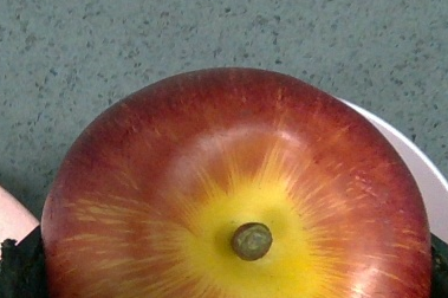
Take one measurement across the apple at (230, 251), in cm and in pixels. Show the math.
Real size ≈ 6.7 cm
Edge pixels: (45, 251), (429, 251)
Apparent size = 429 − 45 = 384 px
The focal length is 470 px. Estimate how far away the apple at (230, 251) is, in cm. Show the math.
Depth = focal length × real size / apparent size = 470 × 6.7 / 384 = 8.2 cm
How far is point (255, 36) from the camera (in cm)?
22.4
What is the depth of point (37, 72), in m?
0.201
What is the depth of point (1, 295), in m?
0.075
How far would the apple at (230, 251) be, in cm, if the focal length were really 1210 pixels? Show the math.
Depth = focal length × real size / apparent size = 1210 × 6.7 / 384 = 21.1 cm
